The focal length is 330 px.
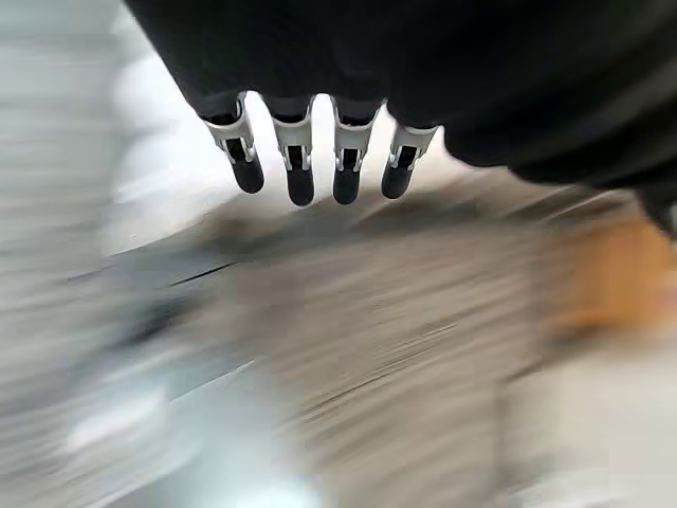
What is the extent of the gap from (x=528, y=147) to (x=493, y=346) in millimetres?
1317

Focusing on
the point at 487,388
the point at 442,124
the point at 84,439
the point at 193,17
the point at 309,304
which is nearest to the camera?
the point at 193,17

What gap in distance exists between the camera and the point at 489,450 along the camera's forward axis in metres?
1.189

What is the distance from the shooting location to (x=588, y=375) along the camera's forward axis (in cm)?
130.8

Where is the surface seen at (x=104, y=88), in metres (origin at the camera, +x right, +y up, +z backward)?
(-0.433, 0.329, -0.595)

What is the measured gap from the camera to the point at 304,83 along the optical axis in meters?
0.072

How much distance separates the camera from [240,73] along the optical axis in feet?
0.234

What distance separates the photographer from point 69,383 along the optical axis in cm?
56.3

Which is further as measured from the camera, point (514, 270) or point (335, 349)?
point (514, 270)

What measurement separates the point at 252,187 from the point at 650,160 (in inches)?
5.82

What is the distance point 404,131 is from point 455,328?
1.088 meters

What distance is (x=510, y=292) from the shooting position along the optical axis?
51.56 inches

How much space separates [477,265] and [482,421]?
0.566 m

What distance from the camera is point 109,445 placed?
591 mm

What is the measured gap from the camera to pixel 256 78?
2.85 inches

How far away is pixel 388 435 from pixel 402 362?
213 millimetres

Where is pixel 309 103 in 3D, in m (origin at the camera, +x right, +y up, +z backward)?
(-0.013, 0.059, -0.117)

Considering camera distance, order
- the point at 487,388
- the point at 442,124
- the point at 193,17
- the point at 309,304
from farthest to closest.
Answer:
1. the point at 487,388
2. the point at 309,304
3. the point at 442,124
4. the point at 193,17

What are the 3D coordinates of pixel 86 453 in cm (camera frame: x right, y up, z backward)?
(-44.8, -31.4, -57.1)

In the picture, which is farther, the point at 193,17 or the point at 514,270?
the point at 514,270

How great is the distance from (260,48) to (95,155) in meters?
0.696

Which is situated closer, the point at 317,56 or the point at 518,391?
the point at 317,56

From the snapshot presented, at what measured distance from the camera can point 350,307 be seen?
93.4 centimetres
